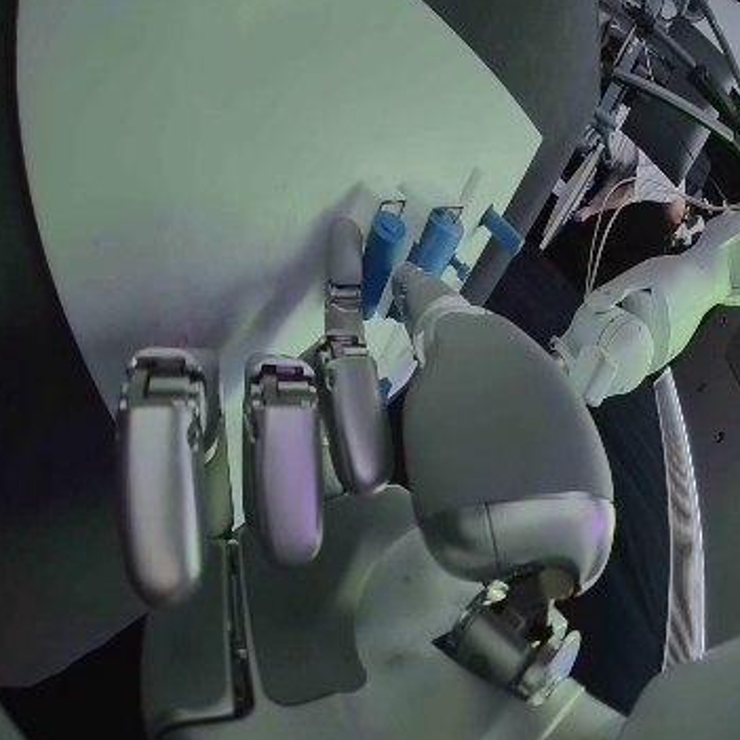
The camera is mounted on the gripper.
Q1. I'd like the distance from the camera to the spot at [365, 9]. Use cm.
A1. I'd say 5.9 cm.

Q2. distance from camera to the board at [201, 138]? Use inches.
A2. Roughly 2.2 in from the viewpoint.

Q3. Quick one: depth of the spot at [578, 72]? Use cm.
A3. Its depth is about 20.6 cm.

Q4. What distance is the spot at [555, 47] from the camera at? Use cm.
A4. That's 14.3 cm.

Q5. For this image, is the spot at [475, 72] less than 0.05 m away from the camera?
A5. no

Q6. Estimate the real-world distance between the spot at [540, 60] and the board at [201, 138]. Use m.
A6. approx 0.249 m

